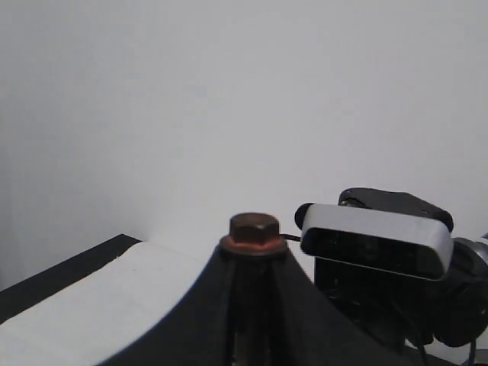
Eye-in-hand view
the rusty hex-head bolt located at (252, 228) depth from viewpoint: 10.4cm
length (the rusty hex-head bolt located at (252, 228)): 1.4cm
